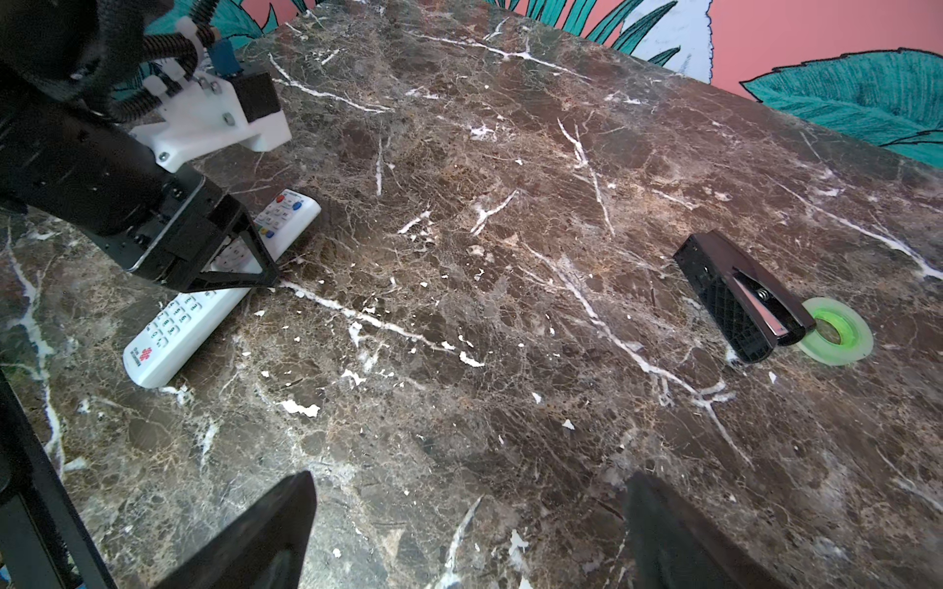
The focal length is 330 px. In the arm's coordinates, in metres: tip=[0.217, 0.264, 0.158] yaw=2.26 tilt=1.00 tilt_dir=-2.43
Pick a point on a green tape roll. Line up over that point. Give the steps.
Green tape roll: pixel (836, 332)
Going straight down, the gripper lands at: (471, 506)
Error right in the image ≈ 0.293 m
Error up in the image ≈ 0.110 m
Image right, in the arm's axes = (cos(yaw), sin(yaw)) = (cos(2.26), sin(2.26)) = (-0.636, 0.772)
Image up, in the arm's axes = (-sin(yaw), cos(yaw)) = (-0.772, -0.636)
Move = error right × image right + error up × image up = 0.293 × (-0.636, 0.772) + 0.110 × (-0.772, -0.636) = (-0.271, 0.156) m
Target = tip + move = (0.217, 0.264) + (-0.271, 0.156) = (-0.054, 0.420) m
Length of the move = √((-0.271)² + 0.156²) = 0.313 m
Lined up already (within 0.02 m)? 0.313 ≥ 0.02, so no
